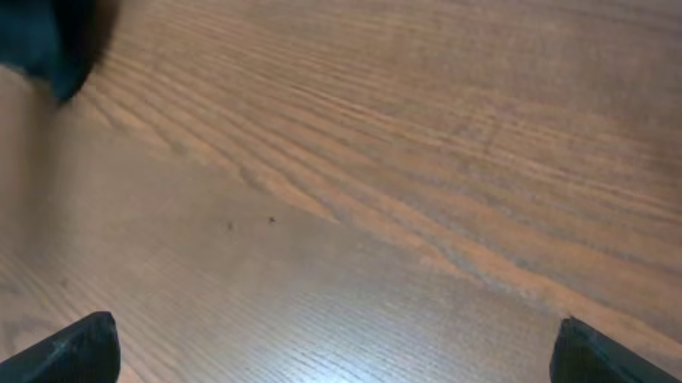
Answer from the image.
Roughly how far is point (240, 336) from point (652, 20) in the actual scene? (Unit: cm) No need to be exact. 36 cm
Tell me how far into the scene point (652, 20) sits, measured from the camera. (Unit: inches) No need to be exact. 12 in
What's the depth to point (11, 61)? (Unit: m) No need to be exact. 0.48 m
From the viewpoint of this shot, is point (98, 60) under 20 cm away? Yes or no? No
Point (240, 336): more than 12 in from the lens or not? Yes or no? Yes
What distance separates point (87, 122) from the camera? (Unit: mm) 494 mm
